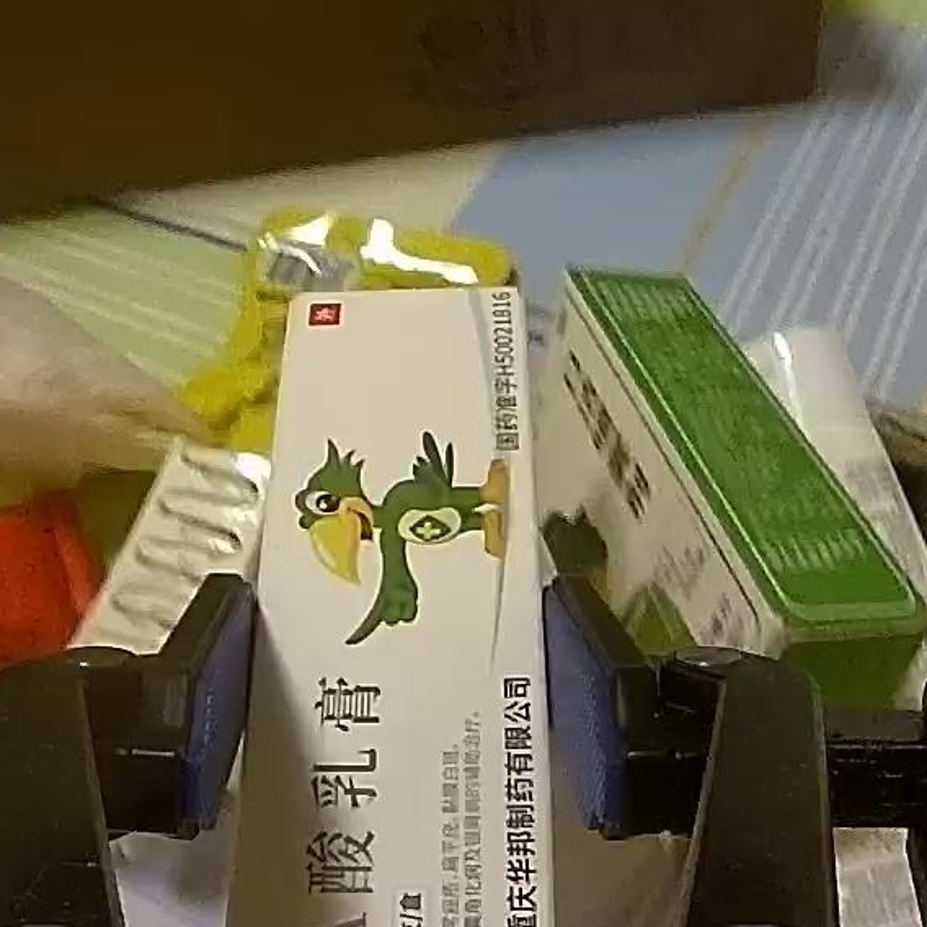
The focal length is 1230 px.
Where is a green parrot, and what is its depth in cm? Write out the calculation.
Position in the image: (421, 511)
Opposite edges: (317, 553), (506, 477)
Apparent span = √((506 − 317)² + (553 − 477)²) = 204 px
Actual span ≈ 2.5 cm
Depth = focal length × actual span / apparent span = 1230 × 2.5 / 204 = 15.1 cm
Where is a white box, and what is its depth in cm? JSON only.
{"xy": [395, 813], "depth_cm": 12.5}
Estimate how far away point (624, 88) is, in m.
0.368
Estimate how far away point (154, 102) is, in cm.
36.5
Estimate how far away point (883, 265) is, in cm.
32.3
